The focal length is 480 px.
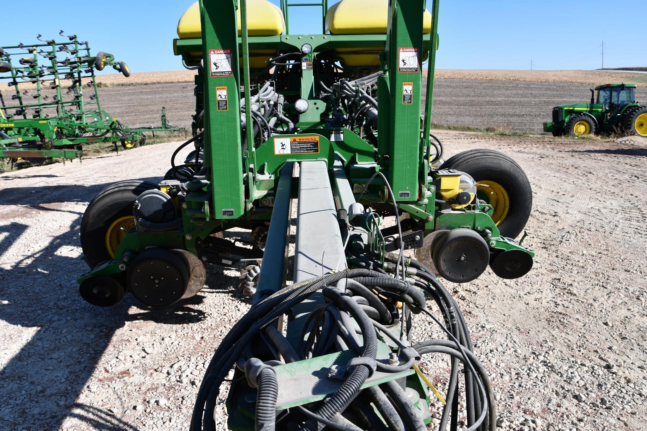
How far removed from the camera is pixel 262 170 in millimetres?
4160

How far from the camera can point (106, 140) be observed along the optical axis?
15.9 metres

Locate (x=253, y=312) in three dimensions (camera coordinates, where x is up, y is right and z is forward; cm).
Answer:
(-32, -23, 155)

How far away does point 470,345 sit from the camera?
2.09 m

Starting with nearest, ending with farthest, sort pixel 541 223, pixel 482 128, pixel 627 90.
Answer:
pixel 541 223 < pixel 627 90 < pixel 482 128

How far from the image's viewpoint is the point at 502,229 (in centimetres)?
542

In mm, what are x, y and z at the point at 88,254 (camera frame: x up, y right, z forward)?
(-387, -2308, 4723)

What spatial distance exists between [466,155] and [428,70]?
197 cm

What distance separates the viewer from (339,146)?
171 inches

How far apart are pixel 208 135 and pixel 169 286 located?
129cm

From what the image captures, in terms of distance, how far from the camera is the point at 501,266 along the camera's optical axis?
13.7ft

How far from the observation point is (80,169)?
12.2m

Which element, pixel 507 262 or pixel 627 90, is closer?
pixel 507 262

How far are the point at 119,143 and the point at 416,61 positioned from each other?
55.5ft

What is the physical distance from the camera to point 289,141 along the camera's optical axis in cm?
416

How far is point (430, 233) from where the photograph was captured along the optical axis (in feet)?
13.1

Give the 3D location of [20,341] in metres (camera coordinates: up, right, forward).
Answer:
(-0.98, -2.36, 3.73)

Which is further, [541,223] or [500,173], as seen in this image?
[541,223]

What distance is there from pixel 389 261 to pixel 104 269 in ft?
9.13

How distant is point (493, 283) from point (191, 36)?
421 cm

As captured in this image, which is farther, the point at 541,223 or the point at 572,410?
the point at 541,223

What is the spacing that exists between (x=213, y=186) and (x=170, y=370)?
1326 millimetres

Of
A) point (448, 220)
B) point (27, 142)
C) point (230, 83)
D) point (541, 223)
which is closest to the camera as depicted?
point (230, 83)
